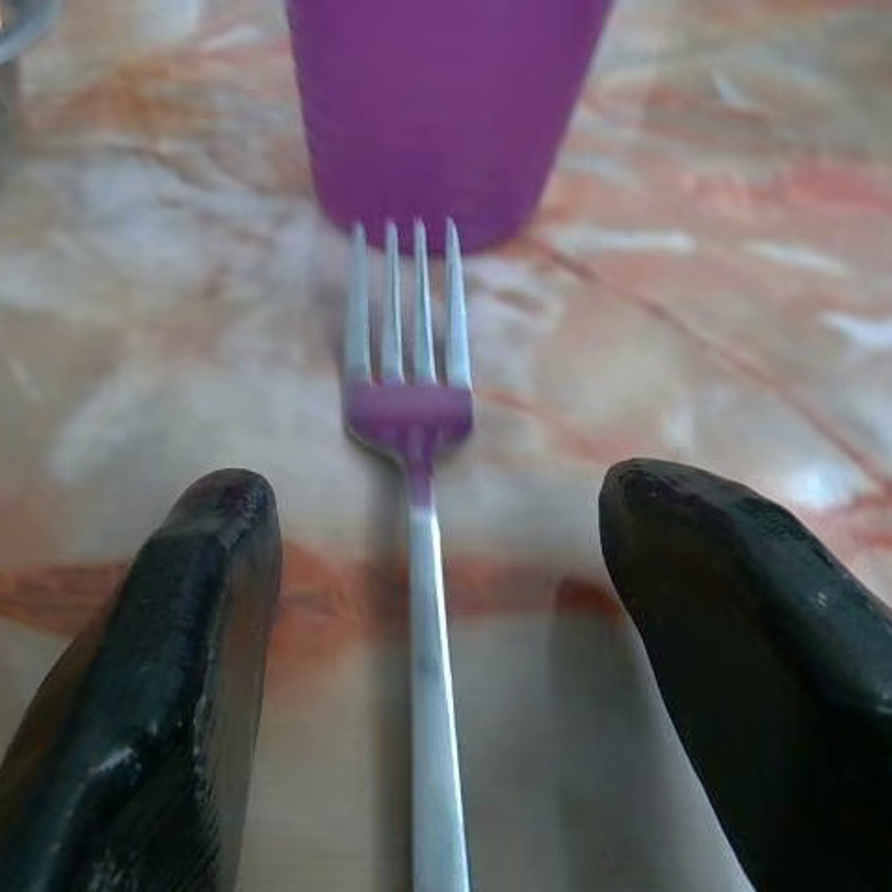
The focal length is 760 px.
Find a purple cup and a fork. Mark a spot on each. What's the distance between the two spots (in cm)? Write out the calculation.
Purple cup: pixel (435, 101), depth ≈ 13.7 cm
Fork: pixel (407, 419), depth ≈ 12.8 cm
Difference across the image ≈ 5.9 cm
Depth difference = 13.7 - 12.8 = 0.9 cm
Total distance = √(difference across the image² + depth difference²) = √(5.9² + 0.9²) = 6.0 cm
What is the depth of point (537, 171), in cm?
15.8
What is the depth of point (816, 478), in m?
0.12
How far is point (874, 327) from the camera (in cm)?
15.4
